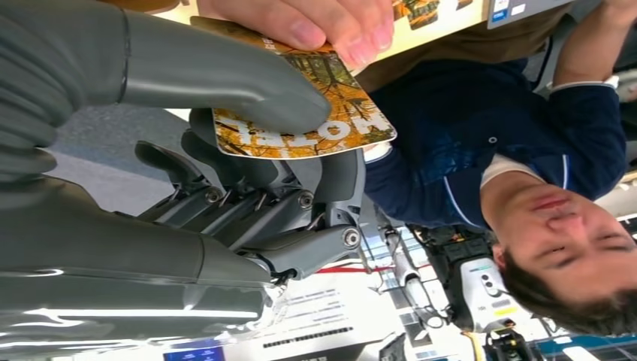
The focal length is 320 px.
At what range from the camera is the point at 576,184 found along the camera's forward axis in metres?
0.559

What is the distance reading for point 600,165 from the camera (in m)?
0.544
